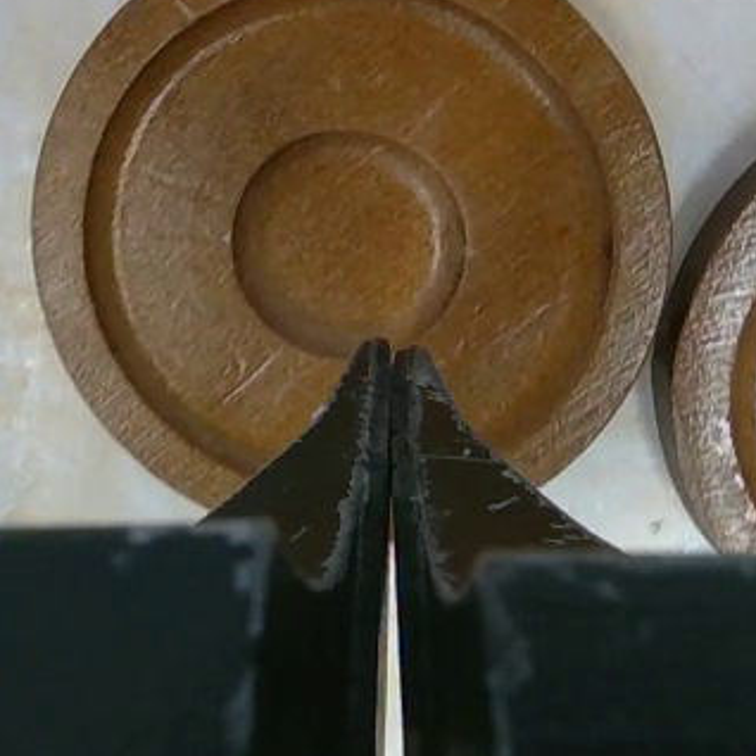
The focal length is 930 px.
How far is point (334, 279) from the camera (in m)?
0.164
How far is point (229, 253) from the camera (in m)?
0.163
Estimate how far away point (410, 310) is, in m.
0.164
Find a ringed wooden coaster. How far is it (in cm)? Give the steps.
Pixel: (350, 155)
Edge pixels: (35, 227), (663, 181)
Size in the image = sqrt((663 - 35)**2 + (227 - 181)**2) = 630 px
Actual size ~ 10.8 cm
Distance from the camera = focal length * actual size / size in the image = 930 * 10.8 / 630 = 15.9 cm
